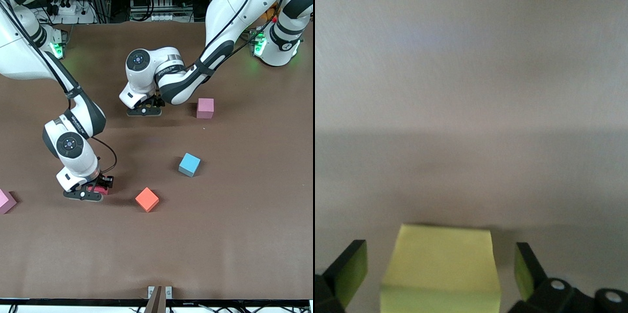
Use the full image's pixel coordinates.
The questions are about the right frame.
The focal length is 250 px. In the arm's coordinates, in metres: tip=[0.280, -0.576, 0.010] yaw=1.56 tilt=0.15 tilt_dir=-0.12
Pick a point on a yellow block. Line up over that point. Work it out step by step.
Yellow block: at (439, 270)
Where the gripper would land: (441, 254)
Gap right in the picture ≈ 0.001 m
Gap up in the picture ≈ 0.009 m (measured parallel to the ground, though from here the point appears below the landing spot)
Picture right, in the arm's axes = (cos(yaw), sin(yaw)) = (cos(1.56), sin(1.56)) = (0.011, 1.000)
Picture up, in the arm's axes = (-sin(yaw), cos(yaw)) = (-1.000, 0.011)
Move = gap right × picture right + gap up × picture up = 0.001 × (0.011, 1.000) + 0.009 × (-1.000, 0.011) = (-0.009, 0.001) m
Target = tip + move = (0.280, -0.576) + (-0.009, 0.001) = (0.271, -0.575) m
Distance to move = √((-0.009)² + 0.001²) = 0.009 m
Lined up before moving (within 0.02 m)? 0.009 < 0.02, so yes
